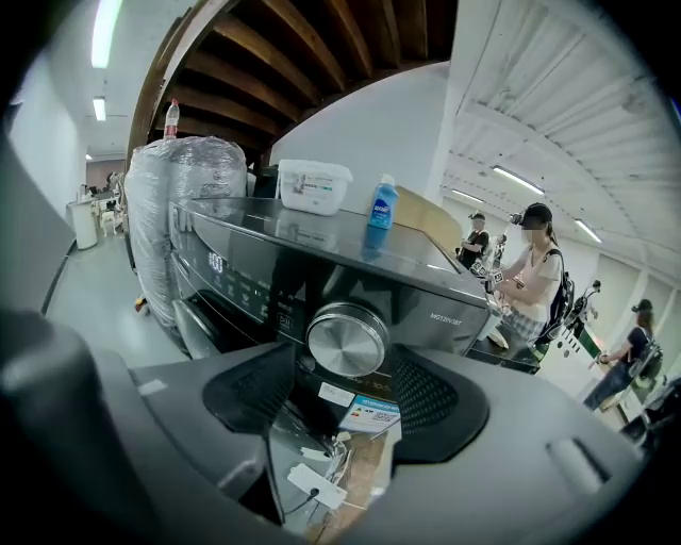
- ok so the surface at x=412, y=387 and the surface at x=267, y=310, which one is further away from the camera in this shot
= surface at x=267, y=310
- please estimate depth for the surface at x=293, y=294
In inches, please. No need to be exact. Leave out the unit.
= 5
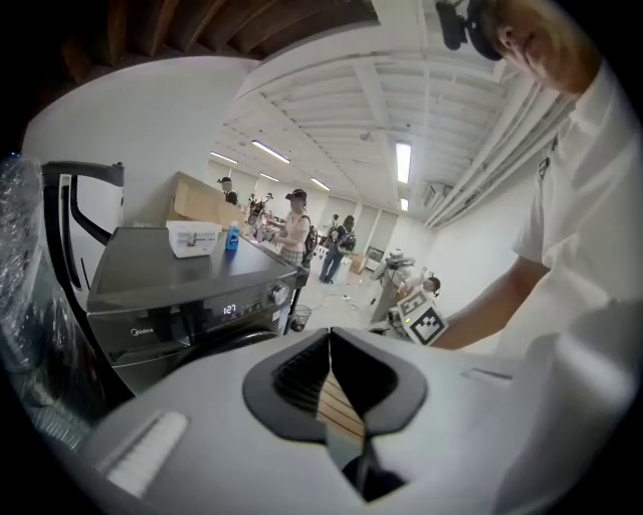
- ok so the surface at x=299, y=120 and the surface at x=238, y=175, which one is further away from the camera in this shot
= surface at x=238, y=175
- please estimate depth for the surface at x=262, y=122
In inches, please. No need to be exact. Leave out the unit.
= 93
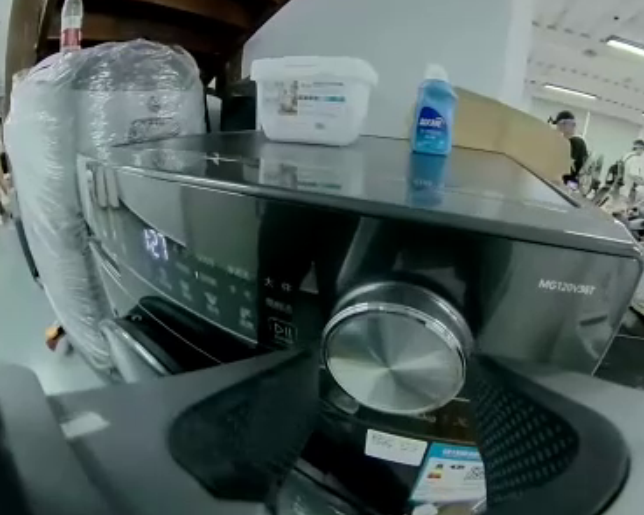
- ok so the surface at x=156, y=237 and the surface at x=620, y=137, which one is further away from the camera in this shot
= surface at x=620, y=137
- please estimate depth for the surface at x=578, y=14
In inches, please. No need to be exact. Leave out the unit.
= 51
